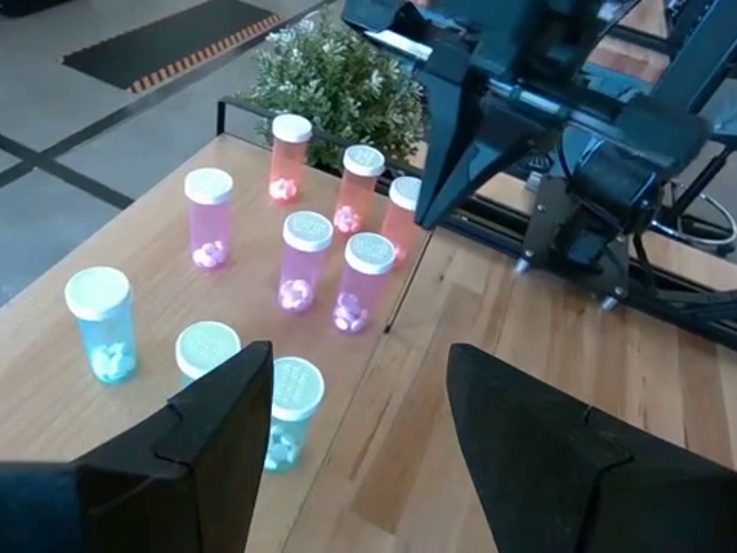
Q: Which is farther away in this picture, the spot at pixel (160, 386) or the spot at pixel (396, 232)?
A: The spot at pixel (396, 232).
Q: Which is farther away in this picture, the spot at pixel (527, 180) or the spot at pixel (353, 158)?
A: The spot at pixel (527, 180).
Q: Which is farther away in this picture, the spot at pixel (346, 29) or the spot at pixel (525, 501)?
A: The spot at pixel (346, 29).
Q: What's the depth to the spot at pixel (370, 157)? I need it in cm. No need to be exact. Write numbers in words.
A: Thirty-three centimetres.
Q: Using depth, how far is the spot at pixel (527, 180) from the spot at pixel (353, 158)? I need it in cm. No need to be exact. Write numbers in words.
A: Fifty centimetres.
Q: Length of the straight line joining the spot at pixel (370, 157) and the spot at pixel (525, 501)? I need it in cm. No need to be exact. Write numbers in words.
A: Twenty-eight centimetres.
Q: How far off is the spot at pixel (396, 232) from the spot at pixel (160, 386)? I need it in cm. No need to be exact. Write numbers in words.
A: Eighteen centimetres.
